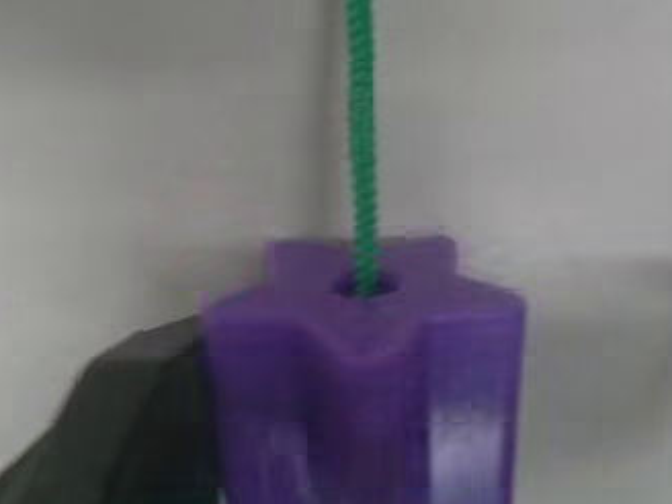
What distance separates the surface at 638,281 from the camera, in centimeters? 9.9
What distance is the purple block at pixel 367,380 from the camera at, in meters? 0.076
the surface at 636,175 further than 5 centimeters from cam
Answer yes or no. yes
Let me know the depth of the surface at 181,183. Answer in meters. 0.097
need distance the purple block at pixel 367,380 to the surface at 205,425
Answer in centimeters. 2.0
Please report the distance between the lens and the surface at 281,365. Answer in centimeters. 8.3
